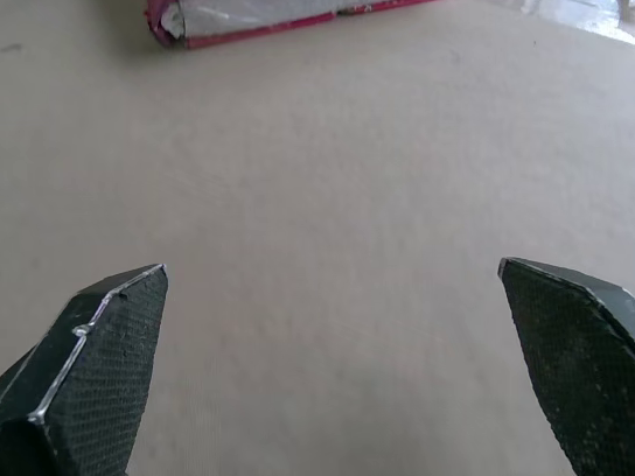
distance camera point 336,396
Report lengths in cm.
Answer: Approx. 10.6 centimetres.
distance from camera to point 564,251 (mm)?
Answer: Approx. 137 millimetres.
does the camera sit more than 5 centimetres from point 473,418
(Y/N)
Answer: Y.
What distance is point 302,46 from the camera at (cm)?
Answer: Approx. 19.9 centimetres.
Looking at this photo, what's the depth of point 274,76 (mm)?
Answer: Approx. 184 millimetres.
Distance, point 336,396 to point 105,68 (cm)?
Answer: Approx. 15.8 centimetres.
